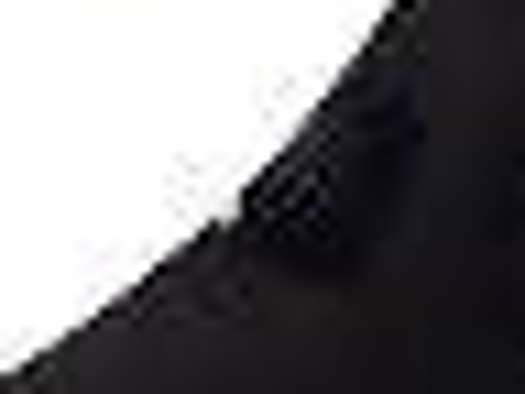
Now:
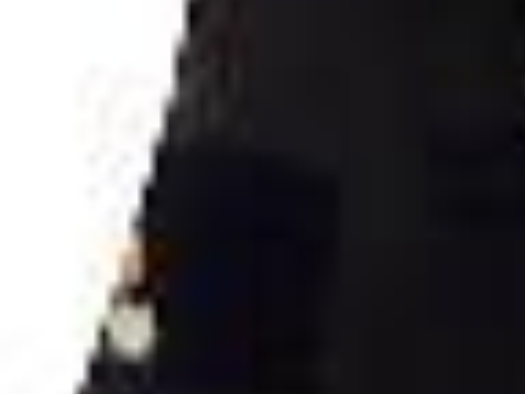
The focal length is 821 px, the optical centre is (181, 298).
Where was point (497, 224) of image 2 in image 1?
out of view
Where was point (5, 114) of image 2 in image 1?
out of view
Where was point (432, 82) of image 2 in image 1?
[516, 92]
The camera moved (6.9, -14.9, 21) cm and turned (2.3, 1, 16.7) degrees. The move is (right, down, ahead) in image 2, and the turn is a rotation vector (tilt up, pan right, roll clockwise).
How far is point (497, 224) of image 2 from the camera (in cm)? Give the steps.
In image 1: out of view, so can't triangulate
Estimated depth: about 153.7 cm
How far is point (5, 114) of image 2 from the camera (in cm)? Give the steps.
In image 1: out of view, so can't triangulate
Estimated depth: about 20.4 cm
